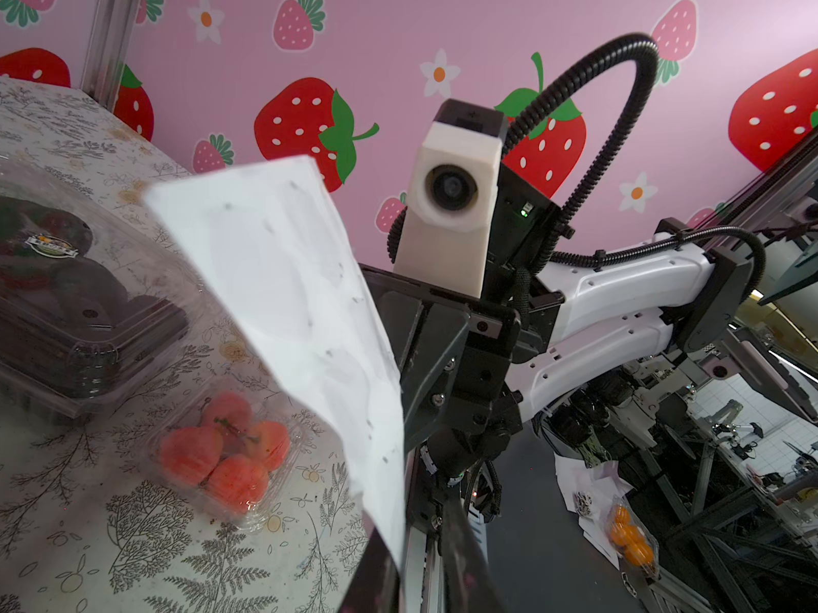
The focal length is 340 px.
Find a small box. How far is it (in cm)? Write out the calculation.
Pixel: (222, 450)
Endpoints: (170, 414), (289, 474)
Apparent span = √((289 − 170)² + (474 − 414)²) = 133 px
True span ≈ 11.1 cm
Distance = focal length × true span / apparent span = 340 × 11.1 / 133 = 28.4 cm
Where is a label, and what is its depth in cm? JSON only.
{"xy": [48, 245], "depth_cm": 24.2}
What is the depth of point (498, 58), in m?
0.52
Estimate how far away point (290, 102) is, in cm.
58.2
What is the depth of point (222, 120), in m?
0.61
